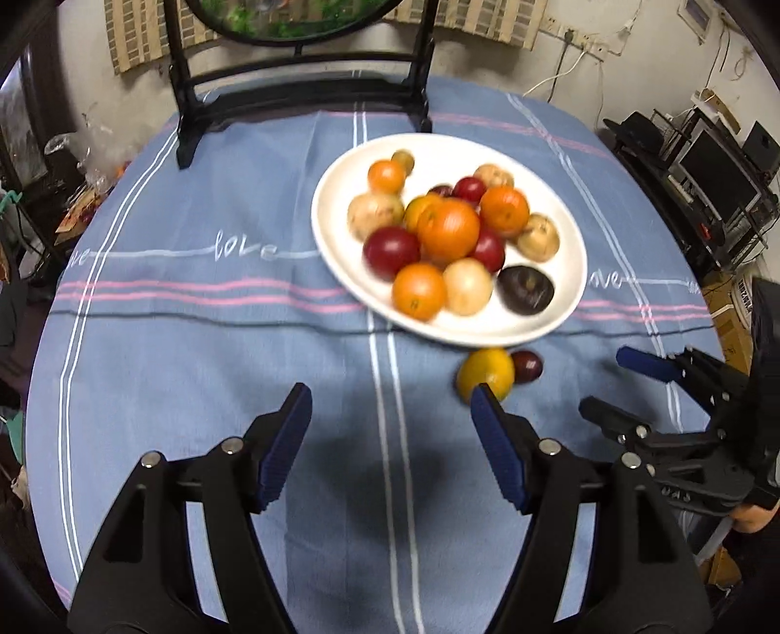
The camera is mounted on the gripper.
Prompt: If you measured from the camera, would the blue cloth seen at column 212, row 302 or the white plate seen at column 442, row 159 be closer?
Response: blue cloth

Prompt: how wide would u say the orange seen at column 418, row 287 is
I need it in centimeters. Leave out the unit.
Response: 3.6

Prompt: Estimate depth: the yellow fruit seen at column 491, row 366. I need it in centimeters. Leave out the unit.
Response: 18.1

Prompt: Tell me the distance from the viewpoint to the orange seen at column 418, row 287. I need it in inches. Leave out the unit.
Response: 7.3

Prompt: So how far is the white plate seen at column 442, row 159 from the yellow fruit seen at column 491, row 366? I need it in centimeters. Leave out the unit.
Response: 24.1

